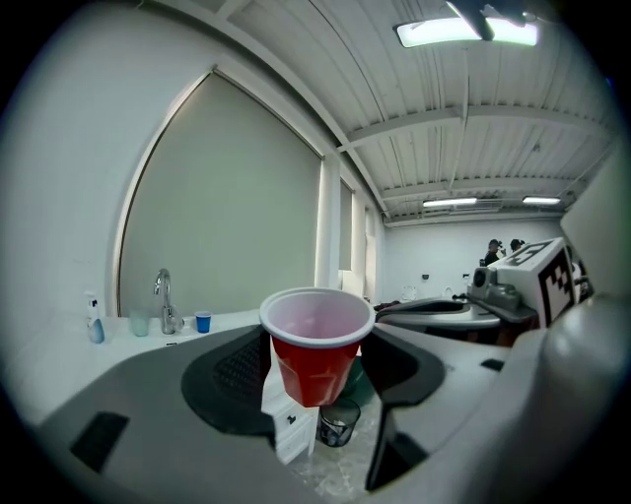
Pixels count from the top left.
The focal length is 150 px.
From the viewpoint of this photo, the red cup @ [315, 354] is 6 centimetres away.
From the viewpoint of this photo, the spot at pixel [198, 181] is 68 centimetres away.
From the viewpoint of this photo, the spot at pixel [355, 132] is 160 centimetres away.
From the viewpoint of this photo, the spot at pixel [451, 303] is 12 centimetres away.
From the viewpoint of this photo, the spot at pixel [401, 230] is 386 centimetres away.
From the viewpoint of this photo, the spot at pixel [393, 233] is 395 centimetres away.
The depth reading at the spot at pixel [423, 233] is 356 centimetres.
